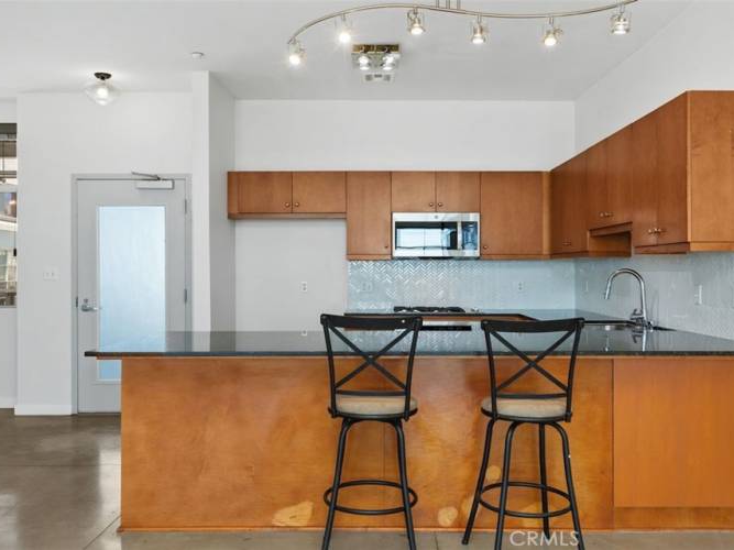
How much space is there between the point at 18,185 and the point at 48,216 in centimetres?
40

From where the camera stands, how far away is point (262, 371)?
281cm

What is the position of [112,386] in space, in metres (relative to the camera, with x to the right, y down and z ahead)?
(-2.30, 1.02, 5.17)

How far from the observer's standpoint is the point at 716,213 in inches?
103

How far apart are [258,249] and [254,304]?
0.51 metres

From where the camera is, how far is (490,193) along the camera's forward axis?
189 inches

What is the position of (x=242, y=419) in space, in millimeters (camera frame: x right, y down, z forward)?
(-620, 725, 2813)

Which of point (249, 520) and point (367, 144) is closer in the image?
point (249, 520)

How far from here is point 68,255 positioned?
5.20 metres

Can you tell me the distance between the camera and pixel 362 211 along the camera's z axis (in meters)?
4.82

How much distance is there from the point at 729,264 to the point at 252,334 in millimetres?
2603

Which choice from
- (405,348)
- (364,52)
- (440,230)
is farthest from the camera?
(440,230)

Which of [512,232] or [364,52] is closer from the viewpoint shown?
[364,52]

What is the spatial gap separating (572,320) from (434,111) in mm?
3331

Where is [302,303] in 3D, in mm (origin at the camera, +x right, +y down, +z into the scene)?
(-597, 260, 5174)

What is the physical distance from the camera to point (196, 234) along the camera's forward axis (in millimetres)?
4469

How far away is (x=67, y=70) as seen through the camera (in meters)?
4.51

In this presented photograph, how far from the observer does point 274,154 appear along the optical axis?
5.10 metres

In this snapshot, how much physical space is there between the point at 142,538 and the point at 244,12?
2934mm

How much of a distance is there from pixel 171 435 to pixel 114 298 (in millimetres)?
2733

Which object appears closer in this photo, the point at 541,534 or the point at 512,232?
the point at 541,534

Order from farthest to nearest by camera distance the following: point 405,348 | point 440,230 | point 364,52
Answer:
point 440,230, point 364,52, point 405,348

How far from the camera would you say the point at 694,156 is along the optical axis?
259 centimetres
